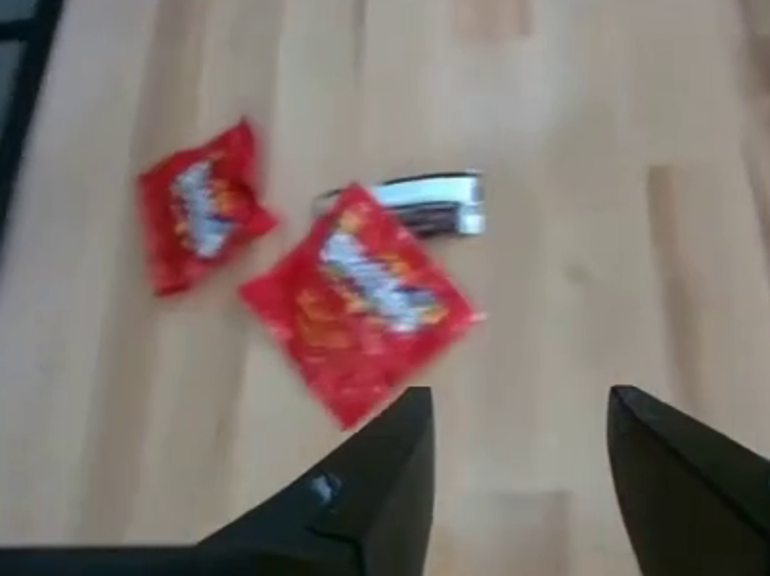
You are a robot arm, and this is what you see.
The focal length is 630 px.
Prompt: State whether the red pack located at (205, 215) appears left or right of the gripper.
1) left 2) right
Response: 1)

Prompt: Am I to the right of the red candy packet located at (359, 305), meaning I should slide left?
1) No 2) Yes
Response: 2)

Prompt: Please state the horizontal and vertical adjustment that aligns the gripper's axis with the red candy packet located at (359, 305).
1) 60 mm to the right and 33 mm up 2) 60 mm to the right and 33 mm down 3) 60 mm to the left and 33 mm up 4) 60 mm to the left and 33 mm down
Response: 4)

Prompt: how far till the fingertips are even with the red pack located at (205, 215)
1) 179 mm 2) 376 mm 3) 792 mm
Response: 1)

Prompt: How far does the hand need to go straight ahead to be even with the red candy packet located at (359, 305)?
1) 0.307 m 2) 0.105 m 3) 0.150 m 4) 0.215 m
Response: 3)

